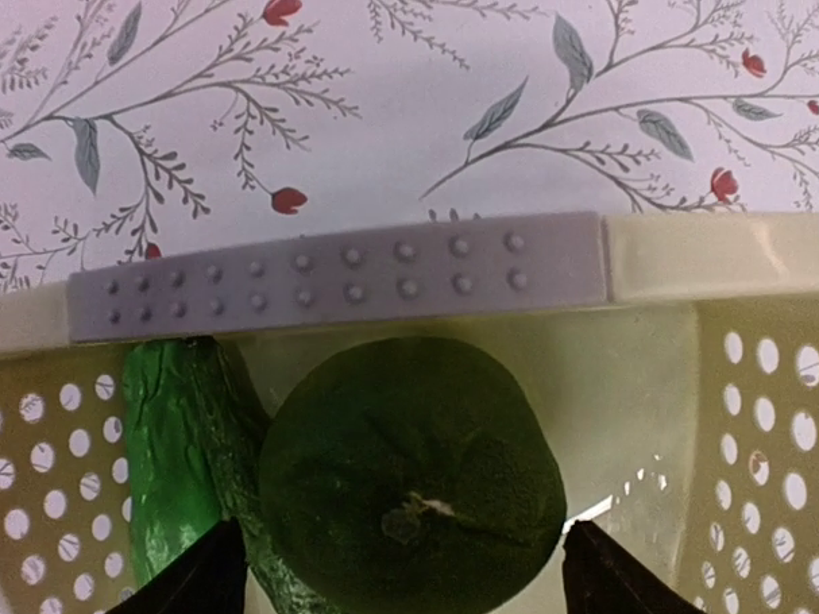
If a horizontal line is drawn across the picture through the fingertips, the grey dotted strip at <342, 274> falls above it.
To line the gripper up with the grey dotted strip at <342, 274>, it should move 1 centimeter to the left and 7 centimeters up.
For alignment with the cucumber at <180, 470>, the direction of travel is left.
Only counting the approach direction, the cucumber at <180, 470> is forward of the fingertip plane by 3 centimeters.
